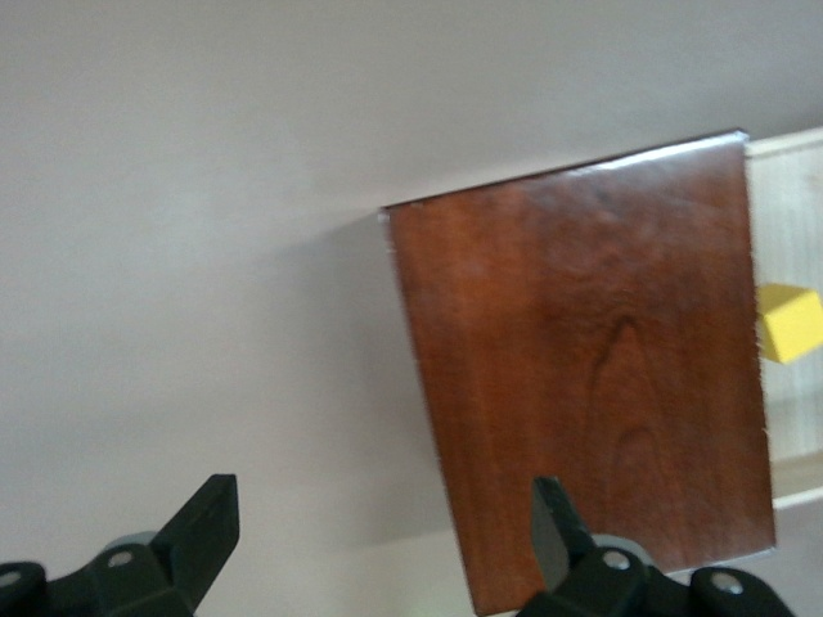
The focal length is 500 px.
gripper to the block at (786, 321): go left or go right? right
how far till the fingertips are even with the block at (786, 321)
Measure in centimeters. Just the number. 27.1
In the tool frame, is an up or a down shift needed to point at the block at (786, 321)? up
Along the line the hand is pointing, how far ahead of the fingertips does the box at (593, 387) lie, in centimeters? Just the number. 21.2
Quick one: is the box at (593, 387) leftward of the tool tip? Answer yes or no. no
